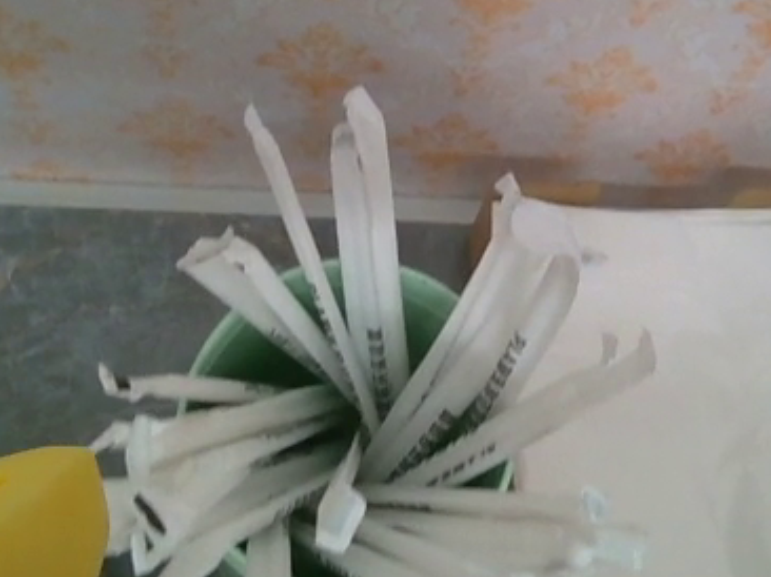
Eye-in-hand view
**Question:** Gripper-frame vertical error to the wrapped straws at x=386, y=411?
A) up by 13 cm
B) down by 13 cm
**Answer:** B

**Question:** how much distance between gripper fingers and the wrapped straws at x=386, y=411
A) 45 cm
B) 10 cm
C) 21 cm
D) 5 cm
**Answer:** C

